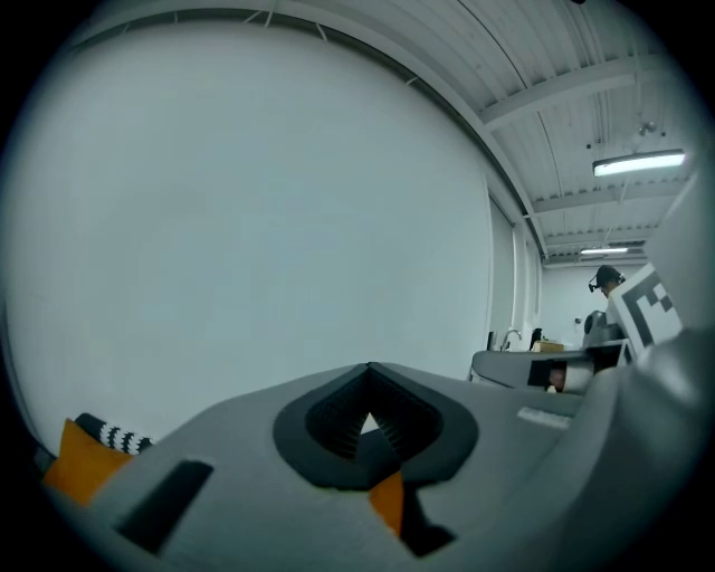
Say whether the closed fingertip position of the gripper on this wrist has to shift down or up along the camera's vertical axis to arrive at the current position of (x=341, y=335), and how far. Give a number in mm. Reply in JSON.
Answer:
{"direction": "down", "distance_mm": 113}

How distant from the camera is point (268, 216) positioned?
41.4 centimetres

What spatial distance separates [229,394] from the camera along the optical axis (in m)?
0.34

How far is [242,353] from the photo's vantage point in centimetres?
37.4

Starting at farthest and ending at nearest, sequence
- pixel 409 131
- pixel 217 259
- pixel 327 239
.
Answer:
pixel 409 131, pixel 327 239, pixel 217 259

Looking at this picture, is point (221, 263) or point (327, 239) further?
point (327, 239)

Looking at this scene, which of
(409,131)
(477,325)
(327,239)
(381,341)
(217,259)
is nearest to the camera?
(217,259)

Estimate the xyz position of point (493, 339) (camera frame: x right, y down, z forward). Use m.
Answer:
(1.437, 0.621, 1.532)

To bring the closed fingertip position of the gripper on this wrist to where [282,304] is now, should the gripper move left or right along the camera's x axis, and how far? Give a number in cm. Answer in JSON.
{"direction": "left", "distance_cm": 22.7}

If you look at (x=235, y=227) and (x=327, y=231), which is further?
(x=327, y=231)

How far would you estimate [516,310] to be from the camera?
193.1cm

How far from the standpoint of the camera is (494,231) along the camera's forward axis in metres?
1.58

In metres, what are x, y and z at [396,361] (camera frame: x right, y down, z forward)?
(0.131, 0.309, 0.618)

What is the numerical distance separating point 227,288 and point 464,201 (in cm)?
126.0

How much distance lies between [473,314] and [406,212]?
0.75m

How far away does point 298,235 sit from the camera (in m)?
0.46

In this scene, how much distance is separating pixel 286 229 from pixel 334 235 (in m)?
0.14

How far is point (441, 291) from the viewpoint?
2.497 feet

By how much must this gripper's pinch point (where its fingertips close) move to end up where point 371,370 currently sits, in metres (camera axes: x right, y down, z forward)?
(-0.002, 0.002, -0.010)

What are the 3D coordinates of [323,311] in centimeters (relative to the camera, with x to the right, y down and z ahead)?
(-11.6, 8.4, 48.8)

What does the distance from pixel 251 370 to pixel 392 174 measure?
0.85 metres

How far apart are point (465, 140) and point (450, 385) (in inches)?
73.10

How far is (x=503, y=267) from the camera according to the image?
1.69 m

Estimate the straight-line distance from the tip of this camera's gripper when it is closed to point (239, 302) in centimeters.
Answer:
42.1

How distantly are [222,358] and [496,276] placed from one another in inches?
86.83

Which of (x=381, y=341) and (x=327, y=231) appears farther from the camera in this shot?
(x=381, y=341)

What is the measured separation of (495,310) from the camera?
1.54m
